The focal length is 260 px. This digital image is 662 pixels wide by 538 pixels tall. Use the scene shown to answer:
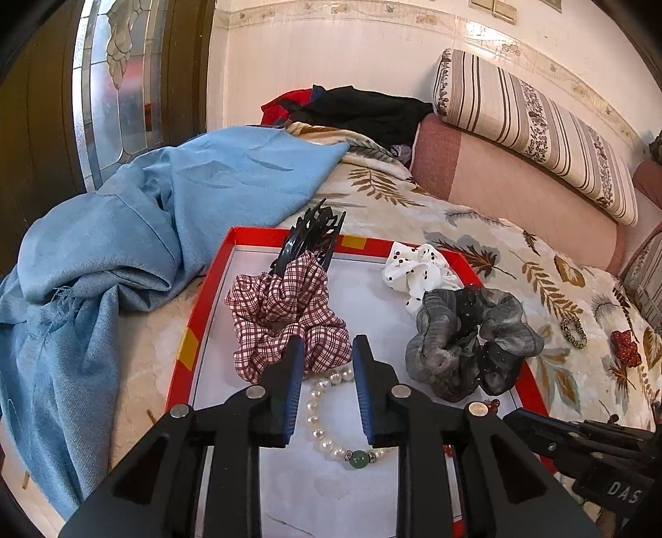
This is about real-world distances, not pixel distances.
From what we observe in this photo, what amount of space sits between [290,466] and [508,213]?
670 millimetres

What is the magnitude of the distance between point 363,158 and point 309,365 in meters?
0.479

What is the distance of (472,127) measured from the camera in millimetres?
447

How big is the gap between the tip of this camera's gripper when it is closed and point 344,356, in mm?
28

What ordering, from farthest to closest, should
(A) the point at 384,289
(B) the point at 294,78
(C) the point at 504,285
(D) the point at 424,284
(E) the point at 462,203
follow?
(B) the point at 294,78 > (E) the point at 462,203 > (C) the point at 504,285 > (A) the point at 384,289 > (D) the point at 424,284

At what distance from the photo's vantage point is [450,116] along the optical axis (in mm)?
451

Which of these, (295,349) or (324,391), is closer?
(295,349)

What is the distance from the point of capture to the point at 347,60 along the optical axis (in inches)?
24.93

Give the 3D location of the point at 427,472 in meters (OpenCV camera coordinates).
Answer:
(0.024, 0.047, 0.045)

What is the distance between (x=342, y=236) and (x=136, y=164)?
0.443 meters

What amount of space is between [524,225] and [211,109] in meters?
1.215

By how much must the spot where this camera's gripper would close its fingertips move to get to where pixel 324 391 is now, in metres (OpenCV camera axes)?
(-0.003, 0.040, 0.024)

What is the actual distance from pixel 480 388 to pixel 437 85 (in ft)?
2.040

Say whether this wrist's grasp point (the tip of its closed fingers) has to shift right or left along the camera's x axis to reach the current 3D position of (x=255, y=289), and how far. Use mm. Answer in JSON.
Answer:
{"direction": "left", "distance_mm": 47}

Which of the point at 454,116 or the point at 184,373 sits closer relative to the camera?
the point at 184,373

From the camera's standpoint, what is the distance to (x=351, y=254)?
26.9 centimetres

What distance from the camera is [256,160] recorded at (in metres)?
0.442

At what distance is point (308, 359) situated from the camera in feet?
0.484

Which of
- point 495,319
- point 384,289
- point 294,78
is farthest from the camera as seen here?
point 294,78

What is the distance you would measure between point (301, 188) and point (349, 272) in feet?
0.634

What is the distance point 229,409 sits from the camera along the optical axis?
2.67 inches

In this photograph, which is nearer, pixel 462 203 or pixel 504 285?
pixel 504 285

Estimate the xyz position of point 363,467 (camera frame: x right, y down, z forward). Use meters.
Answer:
(0.020, 0.114, 0.120)

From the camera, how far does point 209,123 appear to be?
0.870 m

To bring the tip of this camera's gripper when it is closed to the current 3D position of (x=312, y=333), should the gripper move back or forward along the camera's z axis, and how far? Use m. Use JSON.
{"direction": "forward", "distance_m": 0.022}

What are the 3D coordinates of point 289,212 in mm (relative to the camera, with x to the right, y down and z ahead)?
(-52, -86, 327)

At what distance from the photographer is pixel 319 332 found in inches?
6.02
